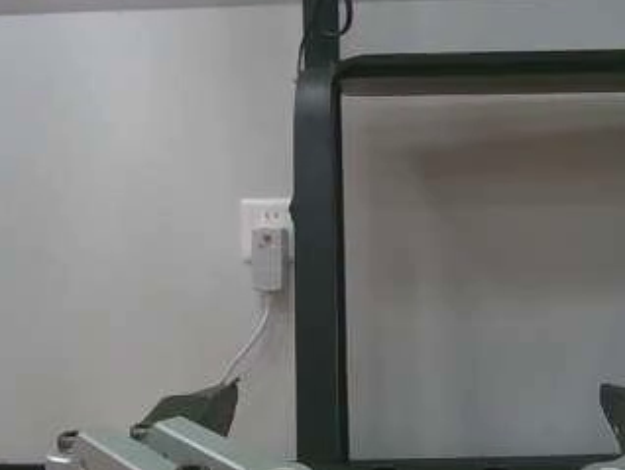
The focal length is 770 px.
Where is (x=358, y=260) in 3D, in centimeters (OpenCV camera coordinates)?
(6.4, 3.4, 104.2)

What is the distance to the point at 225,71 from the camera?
103.7 centimetres

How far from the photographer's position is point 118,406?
1.115 meters

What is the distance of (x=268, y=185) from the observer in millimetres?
1048

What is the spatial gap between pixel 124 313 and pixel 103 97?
0.298m

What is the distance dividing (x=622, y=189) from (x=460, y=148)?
0.220m

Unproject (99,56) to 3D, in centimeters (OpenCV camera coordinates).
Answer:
(-28.4, -24.1, 105.7)

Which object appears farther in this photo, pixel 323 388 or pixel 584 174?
pixel 584 174

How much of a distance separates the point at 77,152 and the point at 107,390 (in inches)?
13.17

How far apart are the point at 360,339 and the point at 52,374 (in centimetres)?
44.0

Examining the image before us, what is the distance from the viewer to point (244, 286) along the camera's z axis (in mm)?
1069

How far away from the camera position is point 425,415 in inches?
41.48

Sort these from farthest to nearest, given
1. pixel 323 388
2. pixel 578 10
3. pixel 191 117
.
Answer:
pixel 191 117 > pixel 578 10 > pixel 323 388

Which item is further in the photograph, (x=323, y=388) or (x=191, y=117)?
(x=191, y=117)

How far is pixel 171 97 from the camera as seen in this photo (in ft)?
3.448

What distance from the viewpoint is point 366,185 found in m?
1.028

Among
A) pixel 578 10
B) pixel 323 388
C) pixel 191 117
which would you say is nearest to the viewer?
pixel 323 388

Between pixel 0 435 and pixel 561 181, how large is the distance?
86.3cm

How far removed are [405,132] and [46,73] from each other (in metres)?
0.492

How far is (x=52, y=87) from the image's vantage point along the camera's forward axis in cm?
107.1

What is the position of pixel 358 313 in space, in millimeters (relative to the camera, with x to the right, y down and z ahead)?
(65, 107, 1050)

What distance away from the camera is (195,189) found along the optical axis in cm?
106.3

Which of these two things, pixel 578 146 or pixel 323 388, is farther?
pixel 578 146
